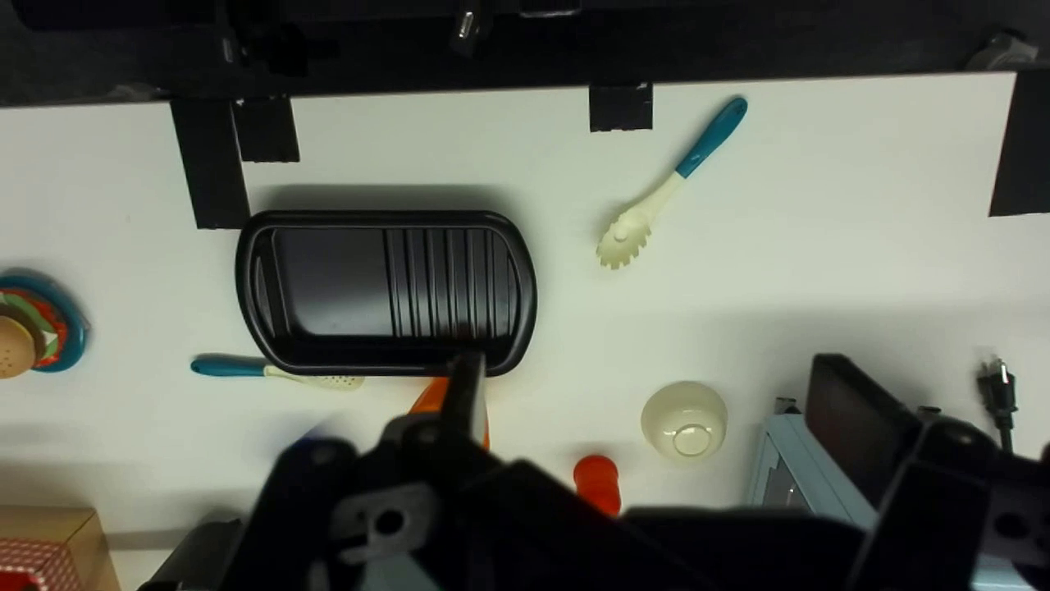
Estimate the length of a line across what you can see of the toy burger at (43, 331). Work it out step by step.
Physical size ≈ 8.8 cm
Opposite edges: (43, 279), (43, 371)
Size in the image = 371 − 279 = 92 px
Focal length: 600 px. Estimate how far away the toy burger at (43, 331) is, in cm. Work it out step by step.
Depth = focal length × physical size / size in the image = 600 × 8.8 / 92 = 57.4 cm
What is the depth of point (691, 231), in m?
0.51
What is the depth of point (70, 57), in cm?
102.1
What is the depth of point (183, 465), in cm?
63.3
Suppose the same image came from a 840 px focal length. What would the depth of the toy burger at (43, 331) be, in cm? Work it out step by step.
Depth = focal length × physical size / size in the image = 840 × 8.8 / 92 = 80.3 cm
